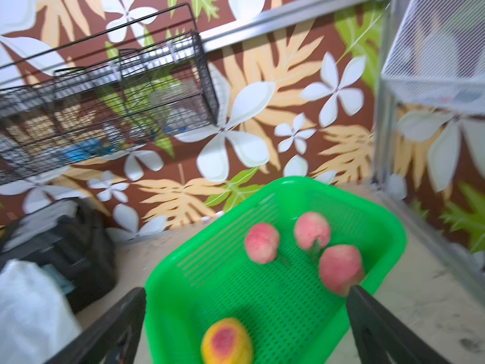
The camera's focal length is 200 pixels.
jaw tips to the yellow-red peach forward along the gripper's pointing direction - 8.9 centimetres
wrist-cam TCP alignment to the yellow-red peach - Left by 2.4 centimetres and down by 20.7 centimetres
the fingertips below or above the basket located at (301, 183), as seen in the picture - Below
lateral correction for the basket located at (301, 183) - Right
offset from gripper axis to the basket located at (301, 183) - Right by 11.9 centimetres and down by 11.3 centimetres
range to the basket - 44.2 centimetres
